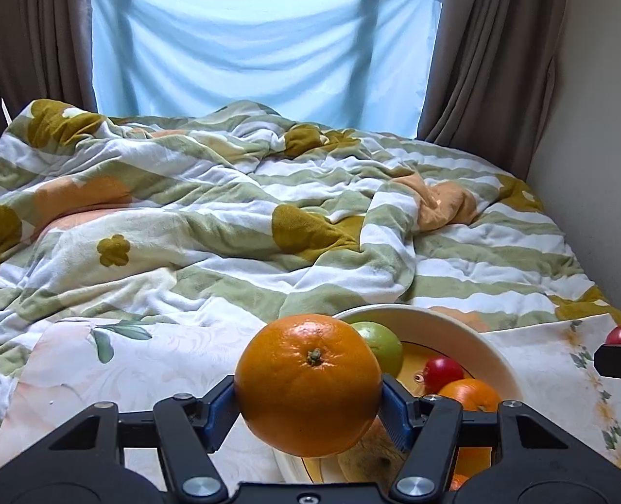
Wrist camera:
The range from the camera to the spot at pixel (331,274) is 0.55 m.
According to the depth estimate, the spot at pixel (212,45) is 1.17 m from the camera.
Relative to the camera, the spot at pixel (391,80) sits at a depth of 1.28 m.
